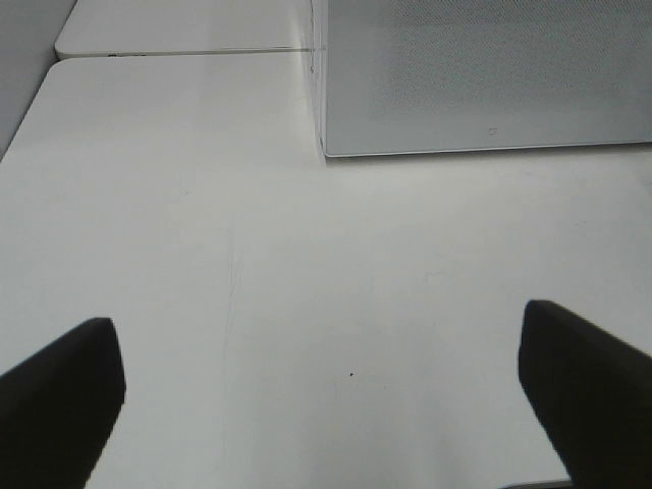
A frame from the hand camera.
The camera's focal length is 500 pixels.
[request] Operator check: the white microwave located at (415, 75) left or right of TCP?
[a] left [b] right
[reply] [b]
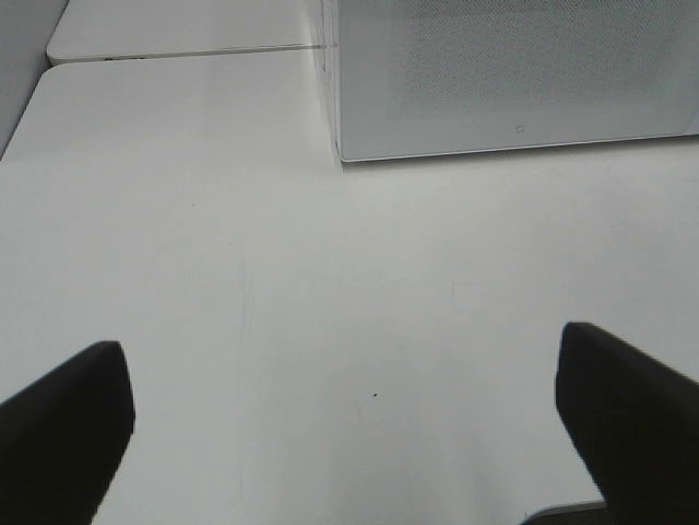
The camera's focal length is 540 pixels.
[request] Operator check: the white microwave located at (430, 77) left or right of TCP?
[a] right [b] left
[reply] [a]
